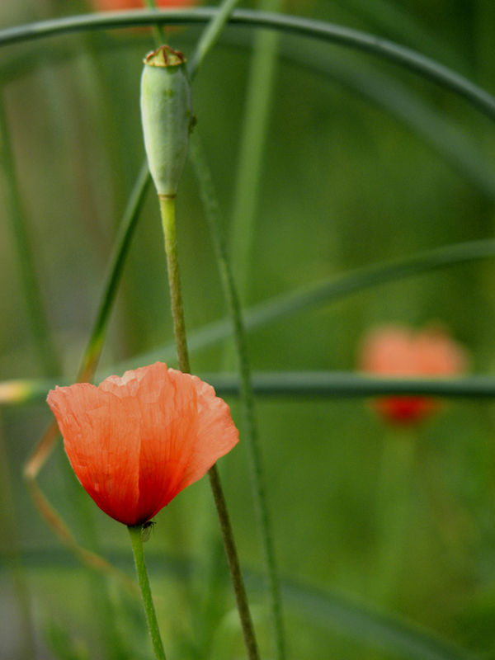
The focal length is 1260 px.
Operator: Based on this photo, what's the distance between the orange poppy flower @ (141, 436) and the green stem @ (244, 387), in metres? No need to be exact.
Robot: 0.02
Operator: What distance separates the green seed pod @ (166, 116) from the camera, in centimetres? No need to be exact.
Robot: 17
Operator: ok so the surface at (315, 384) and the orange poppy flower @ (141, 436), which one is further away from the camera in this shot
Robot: surface at (315, 384)
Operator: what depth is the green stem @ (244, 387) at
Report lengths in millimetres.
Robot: 183
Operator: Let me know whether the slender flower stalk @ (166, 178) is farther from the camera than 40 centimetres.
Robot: No.
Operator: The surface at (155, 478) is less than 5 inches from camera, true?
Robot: No.
